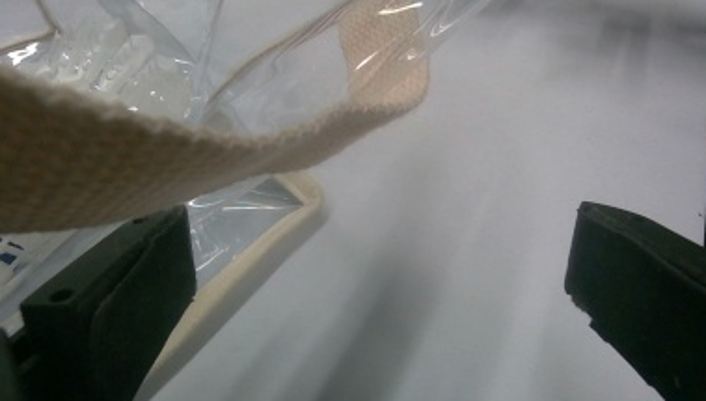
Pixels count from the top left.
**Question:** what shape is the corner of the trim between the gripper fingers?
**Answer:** It's a rounded corner.

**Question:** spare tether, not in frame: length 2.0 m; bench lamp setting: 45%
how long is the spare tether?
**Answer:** 2.0 m

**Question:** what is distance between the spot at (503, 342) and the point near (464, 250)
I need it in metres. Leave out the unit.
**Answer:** 0.041

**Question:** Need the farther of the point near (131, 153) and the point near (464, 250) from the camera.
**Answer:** point near (464, 250)

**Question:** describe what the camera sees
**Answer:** A clear plastic bag with beige fabric trim and a woven strap lies on a white surface, with two dark gripper fingers at the lower left and right edges.

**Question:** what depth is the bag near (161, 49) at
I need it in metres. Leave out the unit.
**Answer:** 0.258

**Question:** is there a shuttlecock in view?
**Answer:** No, none in view.

